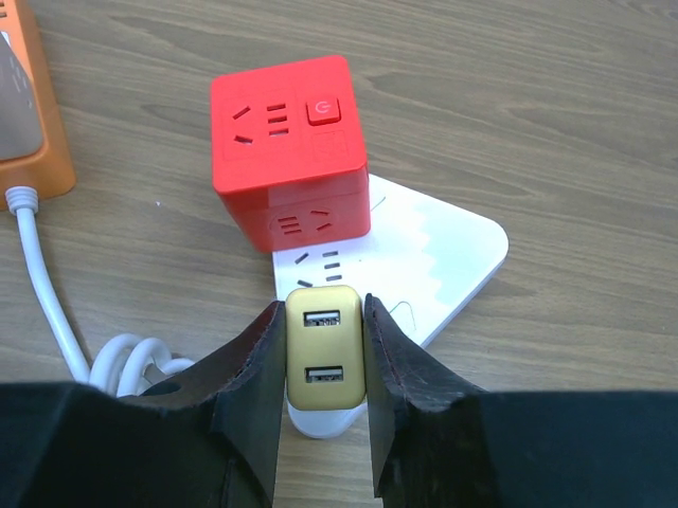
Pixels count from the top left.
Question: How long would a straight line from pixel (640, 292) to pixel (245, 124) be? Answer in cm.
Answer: 24.0 cm

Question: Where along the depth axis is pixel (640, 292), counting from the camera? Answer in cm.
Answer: 24.4 cm

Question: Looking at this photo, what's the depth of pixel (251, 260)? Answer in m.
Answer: 0.220 m

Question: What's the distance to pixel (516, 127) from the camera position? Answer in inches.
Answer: 10.9 in

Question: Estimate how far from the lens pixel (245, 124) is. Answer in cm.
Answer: 15.8 cm

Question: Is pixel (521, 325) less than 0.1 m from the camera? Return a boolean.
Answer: false

